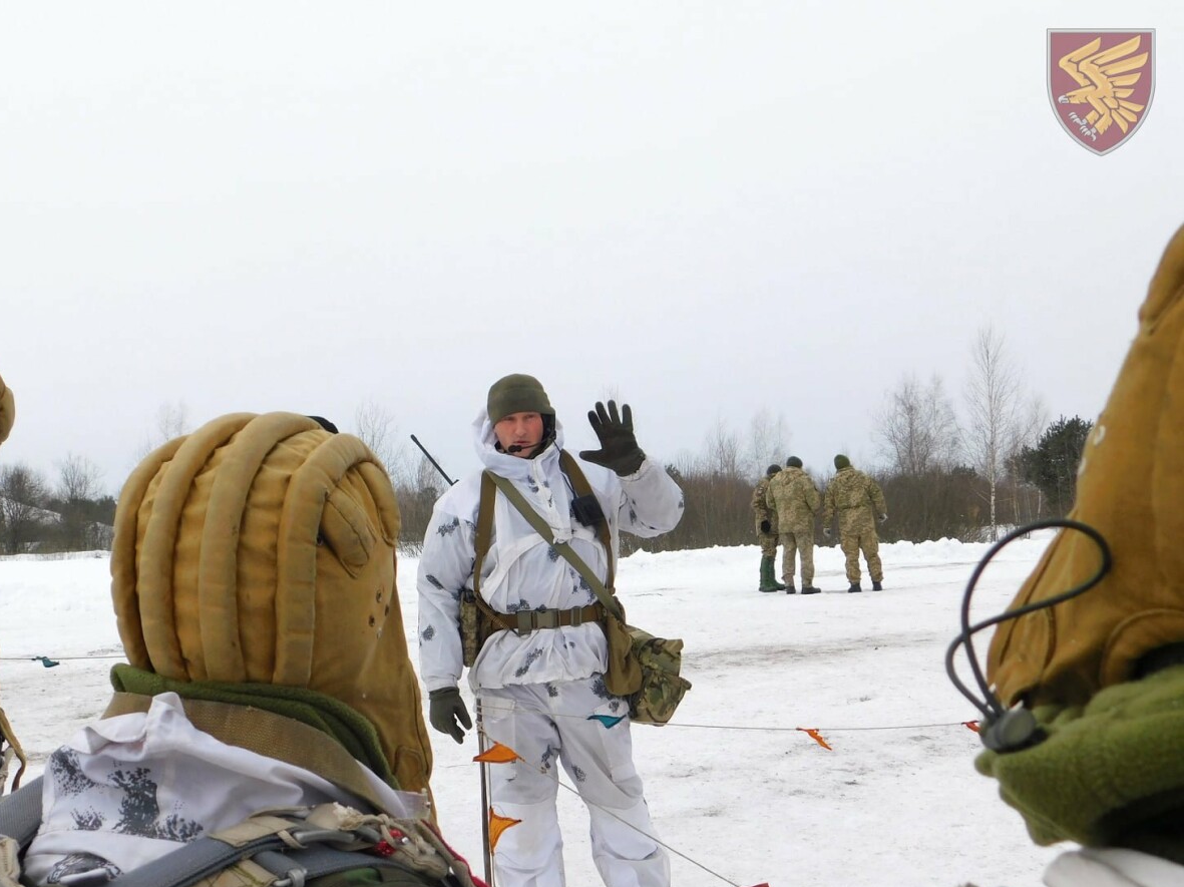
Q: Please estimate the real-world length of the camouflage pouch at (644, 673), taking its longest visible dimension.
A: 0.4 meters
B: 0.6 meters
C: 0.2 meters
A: A
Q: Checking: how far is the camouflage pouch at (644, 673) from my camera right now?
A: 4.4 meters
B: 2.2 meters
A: A
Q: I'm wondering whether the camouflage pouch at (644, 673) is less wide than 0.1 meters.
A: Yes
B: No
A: B
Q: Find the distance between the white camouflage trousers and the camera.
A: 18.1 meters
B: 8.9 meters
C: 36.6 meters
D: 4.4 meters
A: D
